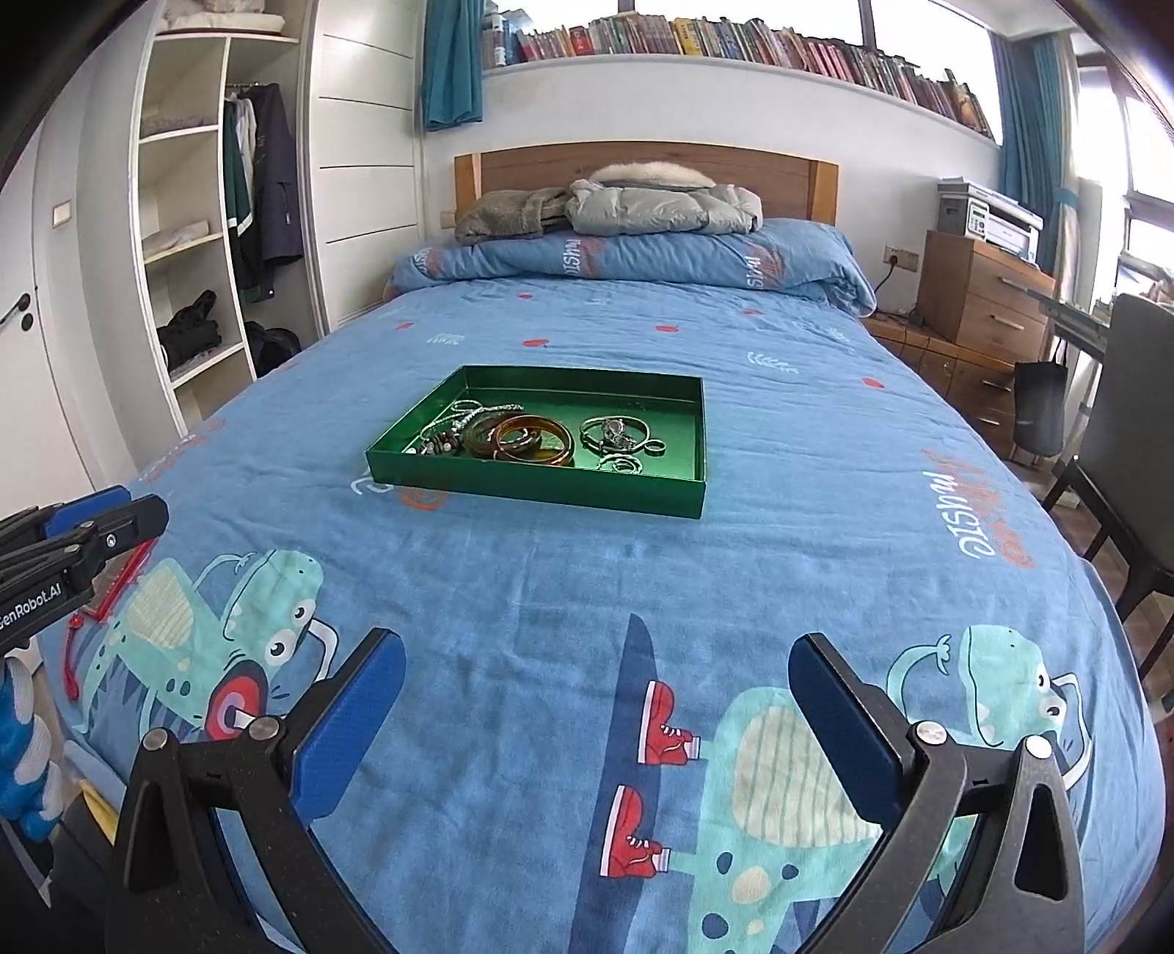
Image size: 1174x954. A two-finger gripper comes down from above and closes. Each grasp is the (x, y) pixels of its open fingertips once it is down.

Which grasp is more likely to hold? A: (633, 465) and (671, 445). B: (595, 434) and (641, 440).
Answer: B

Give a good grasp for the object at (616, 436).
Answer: [[598, 450], [633, 430]]

